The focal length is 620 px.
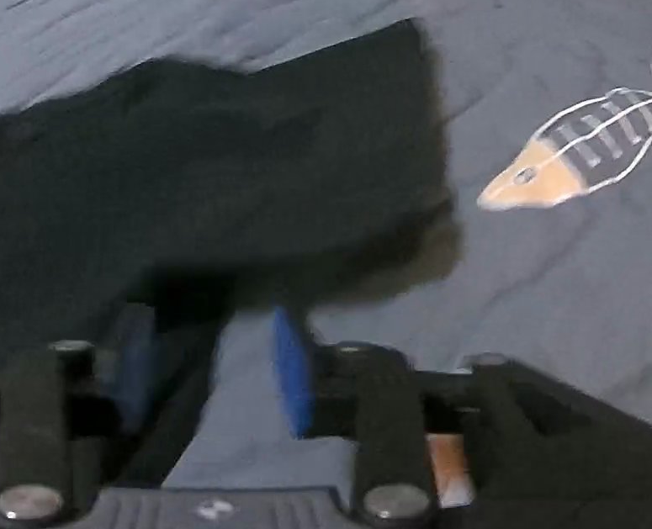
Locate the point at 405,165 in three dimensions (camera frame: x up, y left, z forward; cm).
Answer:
(4.5, -3.8, 29.0)

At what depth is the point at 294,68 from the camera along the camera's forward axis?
0.367 meters

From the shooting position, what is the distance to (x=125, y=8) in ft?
1.868

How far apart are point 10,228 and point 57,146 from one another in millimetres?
63

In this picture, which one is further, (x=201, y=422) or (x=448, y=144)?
(x=448, y=144)

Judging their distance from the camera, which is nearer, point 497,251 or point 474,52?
point 497,251

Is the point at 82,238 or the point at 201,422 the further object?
the point at 82,238

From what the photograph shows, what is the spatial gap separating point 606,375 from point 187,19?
44.1cm

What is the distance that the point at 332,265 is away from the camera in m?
0.284

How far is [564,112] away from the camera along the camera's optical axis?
11.55 inches

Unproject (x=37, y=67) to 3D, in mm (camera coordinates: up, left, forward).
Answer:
(190, 281, 546)

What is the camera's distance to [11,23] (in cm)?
68.0

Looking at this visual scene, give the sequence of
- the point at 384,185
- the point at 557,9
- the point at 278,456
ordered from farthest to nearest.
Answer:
the point at 557,9 → the point at 384,185 → the point at 278,456

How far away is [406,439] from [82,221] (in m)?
0.305

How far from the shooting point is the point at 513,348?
231 millimetres

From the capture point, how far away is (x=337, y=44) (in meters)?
0.371

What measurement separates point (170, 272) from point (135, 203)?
3.63 inches

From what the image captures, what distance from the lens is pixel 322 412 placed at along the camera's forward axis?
0.298 ft

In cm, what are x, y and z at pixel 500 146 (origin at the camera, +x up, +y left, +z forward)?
(5.5, -8.7, 29.5)

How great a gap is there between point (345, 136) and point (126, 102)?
0.495 ft

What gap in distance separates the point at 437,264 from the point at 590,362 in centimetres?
8.1

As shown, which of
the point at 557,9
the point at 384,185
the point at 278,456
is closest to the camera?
the point at 278,456

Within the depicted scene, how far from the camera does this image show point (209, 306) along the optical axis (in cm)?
28.0
